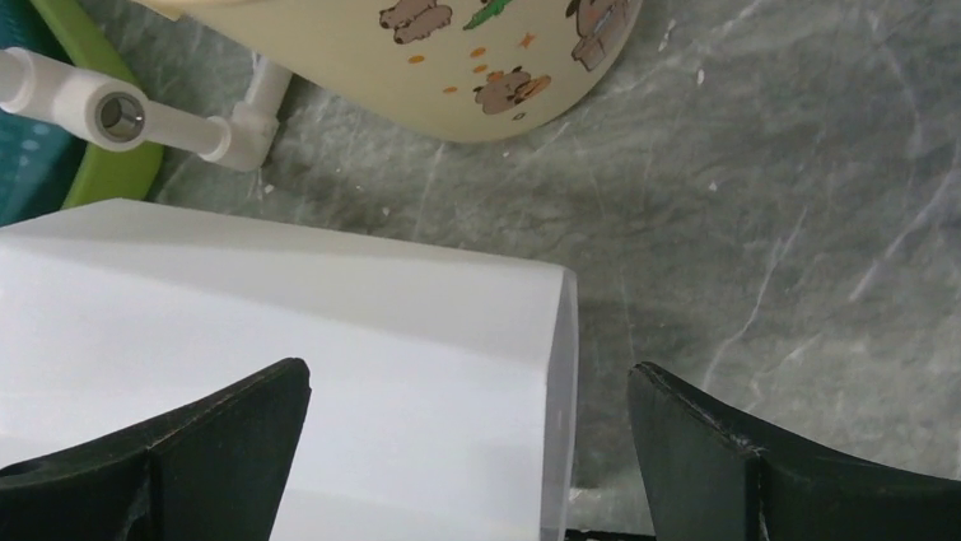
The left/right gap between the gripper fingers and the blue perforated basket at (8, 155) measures 31.0 centimeters to the left.
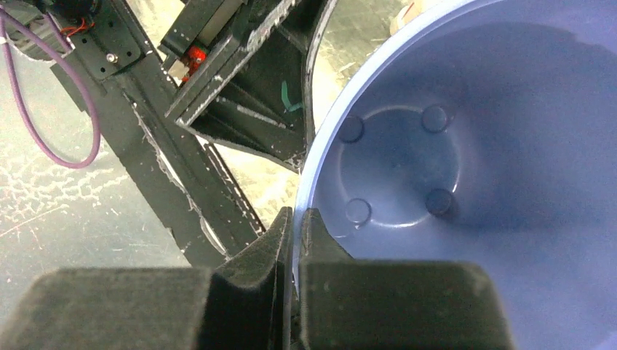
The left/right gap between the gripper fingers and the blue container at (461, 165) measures 11.1 centimeters to the right.
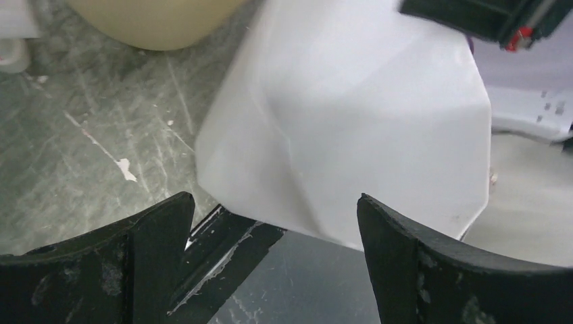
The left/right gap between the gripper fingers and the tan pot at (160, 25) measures 11.8 centimeters to the left.
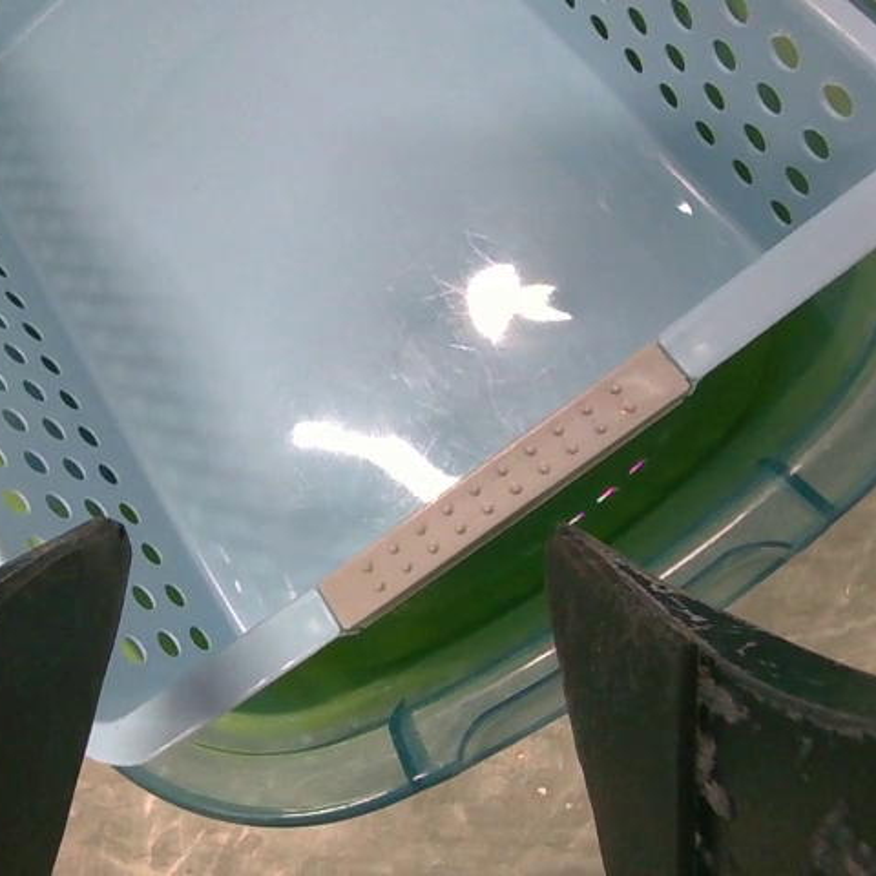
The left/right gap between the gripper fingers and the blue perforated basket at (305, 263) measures 1.5 centimeters to the left.
